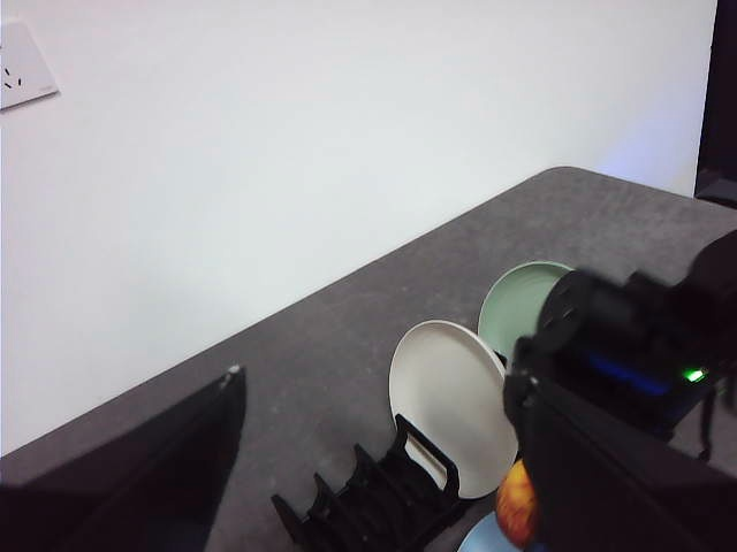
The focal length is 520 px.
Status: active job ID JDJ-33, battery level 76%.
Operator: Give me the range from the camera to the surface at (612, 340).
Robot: 11.7 inches
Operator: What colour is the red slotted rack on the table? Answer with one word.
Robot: Black
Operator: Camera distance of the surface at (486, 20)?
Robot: 37.3 inches
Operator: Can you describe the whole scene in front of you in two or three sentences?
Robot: A dark grey table stands against a plain white wall that has a socket on it at the upper left. On the table are a black rack, a cream plate, a green dish, and an orange item on a bluish plate. Dark, blurry gripper parts appear at the lower edges, and a black mechanical device with a small green light is on the right.
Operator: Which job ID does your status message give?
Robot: The active job ID is JDJ-33.
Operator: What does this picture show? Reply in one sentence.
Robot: It shows a dark grey tabletop against a white wall, with a black slotted rack, a few plates, a round orange object and some dark robotic equipment.
